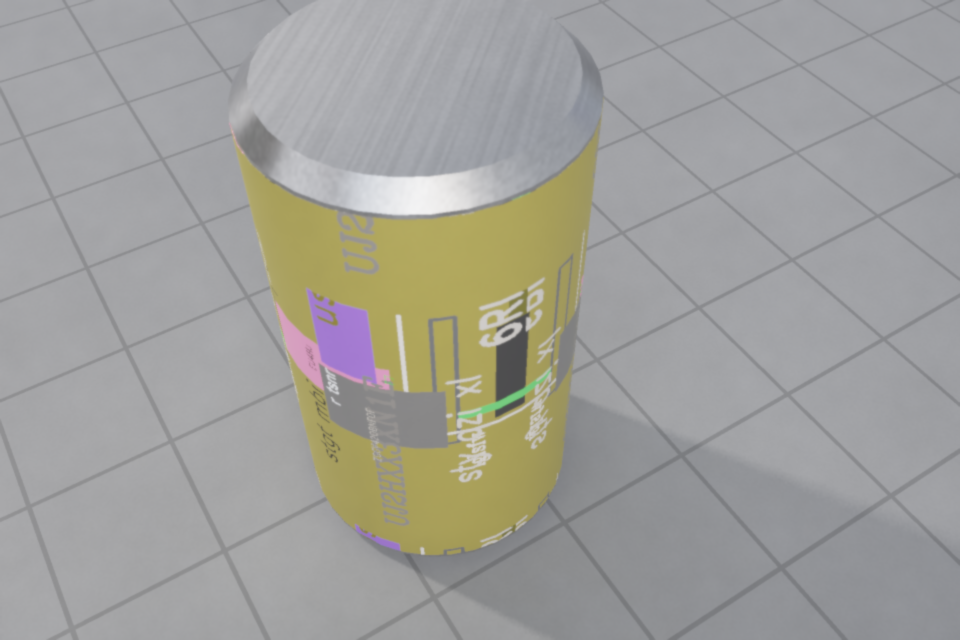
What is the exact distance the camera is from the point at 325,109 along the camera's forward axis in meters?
0.160

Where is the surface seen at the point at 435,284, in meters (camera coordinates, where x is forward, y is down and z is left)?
(0.161, -0.006, 0.007)

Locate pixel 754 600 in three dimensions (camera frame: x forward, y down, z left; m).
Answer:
(0.232, 0.068, -0.066)

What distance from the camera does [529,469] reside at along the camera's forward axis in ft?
0.727

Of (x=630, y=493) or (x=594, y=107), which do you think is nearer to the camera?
(x=594, y=107)

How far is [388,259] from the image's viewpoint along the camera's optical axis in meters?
0.157

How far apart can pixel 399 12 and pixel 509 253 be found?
53 millimetres

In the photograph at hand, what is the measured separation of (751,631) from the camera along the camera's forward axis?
227 mm

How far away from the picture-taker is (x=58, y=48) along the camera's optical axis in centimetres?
38.4

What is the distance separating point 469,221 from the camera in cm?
15.2

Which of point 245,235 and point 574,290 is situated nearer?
point 574,290

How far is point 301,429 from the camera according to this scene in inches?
10.43

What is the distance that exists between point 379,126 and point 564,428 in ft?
0.341

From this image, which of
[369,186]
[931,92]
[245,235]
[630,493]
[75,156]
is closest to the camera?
[369,186]

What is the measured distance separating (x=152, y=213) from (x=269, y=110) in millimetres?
178

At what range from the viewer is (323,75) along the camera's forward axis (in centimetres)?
16.6

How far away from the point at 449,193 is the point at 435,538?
107mm

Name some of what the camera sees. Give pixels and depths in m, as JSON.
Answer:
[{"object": "can", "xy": [425, 251], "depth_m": 0.155}]
